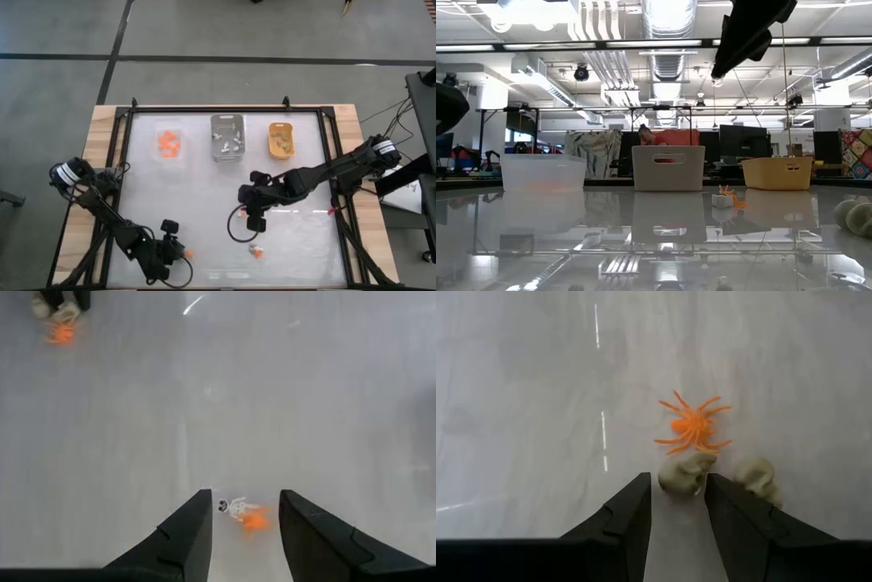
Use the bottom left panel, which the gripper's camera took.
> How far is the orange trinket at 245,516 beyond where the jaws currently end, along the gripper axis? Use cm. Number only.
11.0
